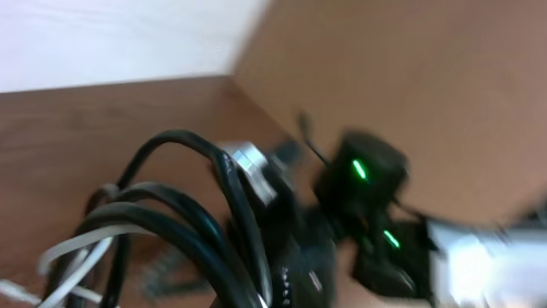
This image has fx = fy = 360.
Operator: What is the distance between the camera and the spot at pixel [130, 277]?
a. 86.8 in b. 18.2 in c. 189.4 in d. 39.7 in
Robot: b
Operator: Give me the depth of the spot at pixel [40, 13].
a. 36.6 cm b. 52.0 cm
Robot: b
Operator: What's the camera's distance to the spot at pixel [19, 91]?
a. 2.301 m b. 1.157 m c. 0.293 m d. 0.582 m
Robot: d
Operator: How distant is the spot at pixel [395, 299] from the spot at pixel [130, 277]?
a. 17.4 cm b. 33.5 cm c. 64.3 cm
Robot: b
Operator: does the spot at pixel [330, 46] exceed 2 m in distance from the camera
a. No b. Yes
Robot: a
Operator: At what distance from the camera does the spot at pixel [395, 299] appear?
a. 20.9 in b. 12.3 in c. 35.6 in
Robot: b
